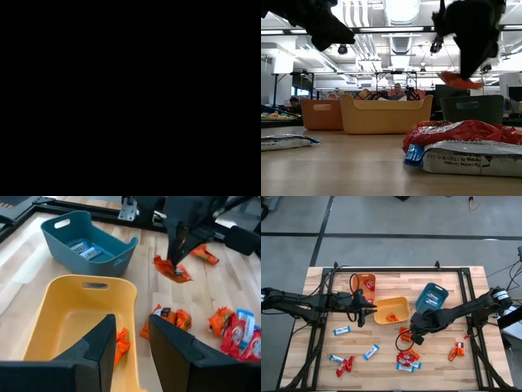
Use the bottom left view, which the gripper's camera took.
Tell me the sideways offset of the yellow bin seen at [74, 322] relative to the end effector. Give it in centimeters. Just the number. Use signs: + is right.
-8.6

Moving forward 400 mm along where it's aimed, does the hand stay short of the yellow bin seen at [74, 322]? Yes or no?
no

